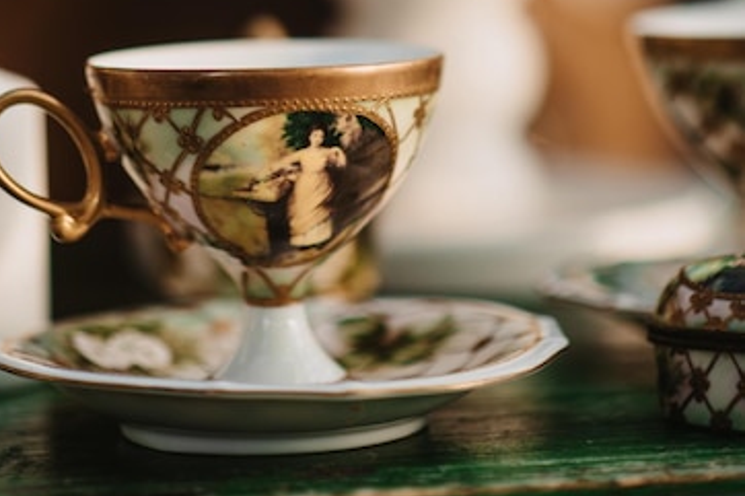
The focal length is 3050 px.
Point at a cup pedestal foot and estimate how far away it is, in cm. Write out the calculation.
Position in the image: (280, 350)
Opposite edges: (239, 344), (342, 369)
Size in the image = √((342 − 239)² + (369 − 344)²) = 106 px
Physical size ≈ 2.2 cm
Depth = focal length × physical size / size in the image = 3050 × 2.2 / 106 = 63.3 cm
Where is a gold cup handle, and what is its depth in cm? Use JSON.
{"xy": [89, 157], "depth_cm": 61.8}
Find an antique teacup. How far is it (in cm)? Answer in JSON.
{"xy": [245, 163], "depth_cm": 59.6}
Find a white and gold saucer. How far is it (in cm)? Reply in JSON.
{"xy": [282, 418], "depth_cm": 58.4}
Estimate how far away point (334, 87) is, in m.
0.59
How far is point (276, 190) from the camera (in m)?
0.60
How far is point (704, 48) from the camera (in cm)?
69.4
